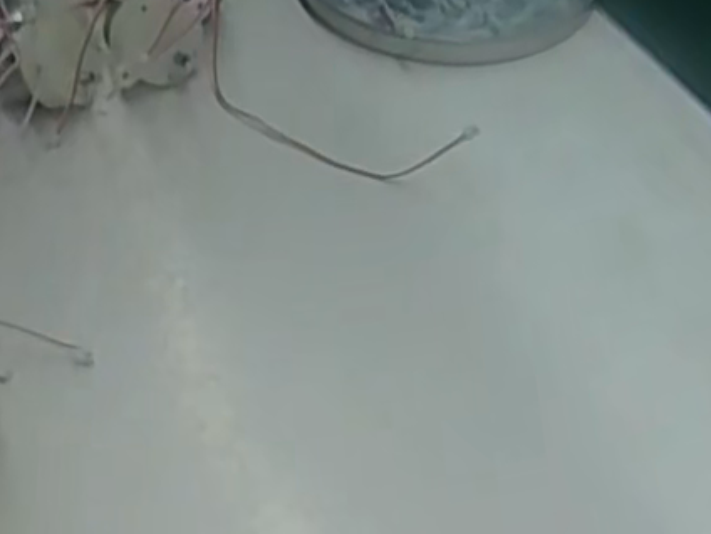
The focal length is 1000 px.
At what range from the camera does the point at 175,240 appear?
1.079 feet

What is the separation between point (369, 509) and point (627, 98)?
0.19m

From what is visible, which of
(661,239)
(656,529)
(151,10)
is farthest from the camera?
(151,10)

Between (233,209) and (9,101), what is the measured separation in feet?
0.31

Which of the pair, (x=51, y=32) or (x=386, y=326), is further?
(x=51, y=32)

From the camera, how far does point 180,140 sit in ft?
1.19

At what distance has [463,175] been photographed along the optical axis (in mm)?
332

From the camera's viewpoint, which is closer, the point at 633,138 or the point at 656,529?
the point at 656,529

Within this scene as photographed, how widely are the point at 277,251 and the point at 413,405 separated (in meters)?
0.07

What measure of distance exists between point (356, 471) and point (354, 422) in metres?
0.01

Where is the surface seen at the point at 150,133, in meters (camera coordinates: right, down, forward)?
(-0.074, -0.048, 0.365)

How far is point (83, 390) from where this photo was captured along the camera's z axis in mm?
285

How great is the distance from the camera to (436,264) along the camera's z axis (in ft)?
1.02

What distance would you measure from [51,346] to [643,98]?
0.23 meters

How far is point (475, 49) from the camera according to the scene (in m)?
0.40

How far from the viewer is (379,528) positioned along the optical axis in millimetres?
255

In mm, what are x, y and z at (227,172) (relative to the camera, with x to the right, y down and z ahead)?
(-45, -33, 350)

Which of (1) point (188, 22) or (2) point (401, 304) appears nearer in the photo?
(2) point (401, 304)

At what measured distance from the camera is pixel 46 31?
1.135 ft

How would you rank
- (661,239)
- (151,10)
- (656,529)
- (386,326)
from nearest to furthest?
(656,529), (386,326), (661,239), (151,10)

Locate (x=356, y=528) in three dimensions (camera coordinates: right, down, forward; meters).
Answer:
(0.000, 0.066, 0.256)

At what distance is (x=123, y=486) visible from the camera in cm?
26.7

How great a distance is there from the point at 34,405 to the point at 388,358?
0.324 ft
